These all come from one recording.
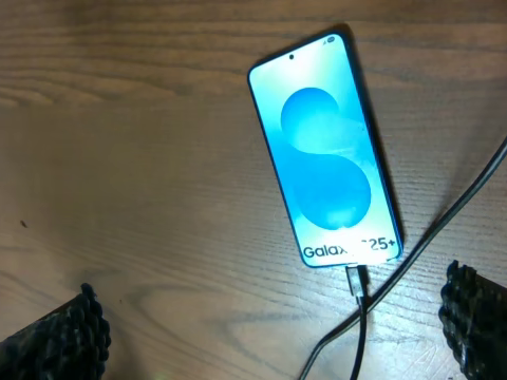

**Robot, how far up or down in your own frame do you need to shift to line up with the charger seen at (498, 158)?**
0.2 inches up

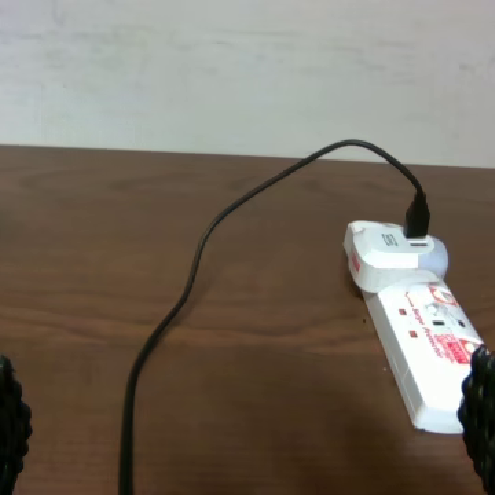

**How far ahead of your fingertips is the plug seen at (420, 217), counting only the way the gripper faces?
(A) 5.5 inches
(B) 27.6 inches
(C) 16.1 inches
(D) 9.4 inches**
D

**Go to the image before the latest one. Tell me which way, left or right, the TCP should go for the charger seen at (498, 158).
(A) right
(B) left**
A

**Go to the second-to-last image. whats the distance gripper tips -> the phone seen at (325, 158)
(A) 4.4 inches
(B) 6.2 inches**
B

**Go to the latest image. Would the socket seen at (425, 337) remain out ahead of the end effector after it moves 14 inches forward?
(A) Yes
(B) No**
B

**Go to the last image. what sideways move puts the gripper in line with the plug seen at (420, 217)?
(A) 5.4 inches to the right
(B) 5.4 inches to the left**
A

